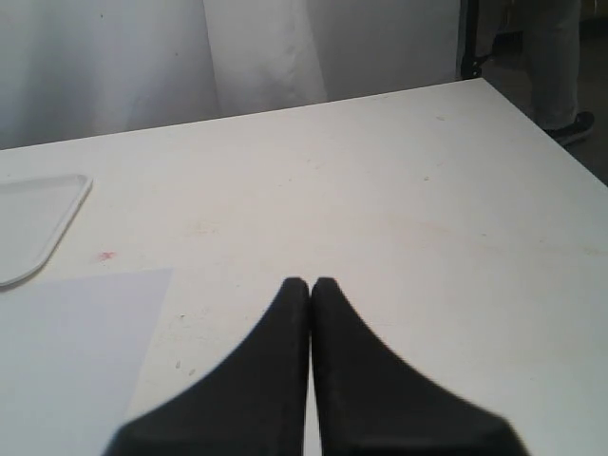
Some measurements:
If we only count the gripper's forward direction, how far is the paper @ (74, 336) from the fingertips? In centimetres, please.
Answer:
20.2 cm more.
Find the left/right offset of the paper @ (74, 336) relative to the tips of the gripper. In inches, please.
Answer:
Maybe 6.8 in left.
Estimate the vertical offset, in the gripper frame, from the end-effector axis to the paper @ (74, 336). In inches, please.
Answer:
Move 5.6 in down.
